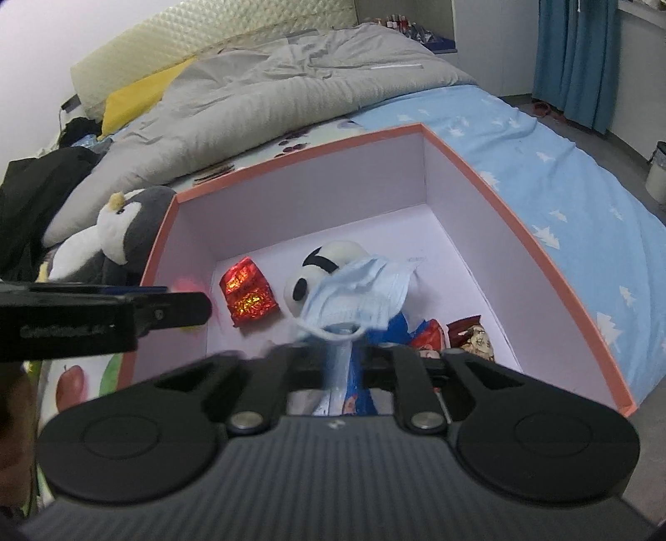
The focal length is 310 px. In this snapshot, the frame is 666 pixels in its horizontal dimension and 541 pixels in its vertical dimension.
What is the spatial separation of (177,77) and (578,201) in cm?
128.2

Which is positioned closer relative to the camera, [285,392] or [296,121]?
[285,392]

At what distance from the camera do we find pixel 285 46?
0.942 m

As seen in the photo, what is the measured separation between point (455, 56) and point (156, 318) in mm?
1901

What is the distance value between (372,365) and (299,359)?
2.3 centimetres

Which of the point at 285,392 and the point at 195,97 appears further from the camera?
the point at 195,97

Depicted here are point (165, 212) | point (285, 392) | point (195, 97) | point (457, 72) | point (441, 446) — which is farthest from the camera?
point (195, 97)

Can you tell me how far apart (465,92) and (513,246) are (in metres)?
0.638

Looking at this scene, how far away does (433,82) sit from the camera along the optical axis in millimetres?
684

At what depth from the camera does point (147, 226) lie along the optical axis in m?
0.364

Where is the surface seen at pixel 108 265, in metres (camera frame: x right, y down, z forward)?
(-0.333, 0.013, 0.354)

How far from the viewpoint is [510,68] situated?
1.524 meters

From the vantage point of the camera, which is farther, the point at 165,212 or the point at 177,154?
the point at 177,154

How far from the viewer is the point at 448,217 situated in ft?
1.087

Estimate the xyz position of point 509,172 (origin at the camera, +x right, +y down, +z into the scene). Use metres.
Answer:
(0.264, -0.130, 0.415)

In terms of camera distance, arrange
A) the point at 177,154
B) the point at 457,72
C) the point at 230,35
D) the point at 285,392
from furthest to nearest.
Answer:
the point at 230,35 > the point at 457,72 > the point at 177,154 > the point at 285,392

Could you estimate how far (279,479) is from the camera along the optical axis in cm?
4.0

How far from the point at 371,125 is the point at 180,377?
598 mm

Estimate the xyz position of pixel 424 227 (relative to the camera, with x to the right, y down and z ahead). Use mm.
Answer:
(105, -36, 369)

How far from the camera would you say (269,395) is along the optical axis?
6.5 cm

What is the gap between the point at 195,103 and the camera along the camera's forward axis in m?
0.744

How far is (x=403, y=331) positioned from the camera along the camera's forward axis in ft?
0.807

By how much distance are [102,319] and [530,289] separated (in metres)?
0.246
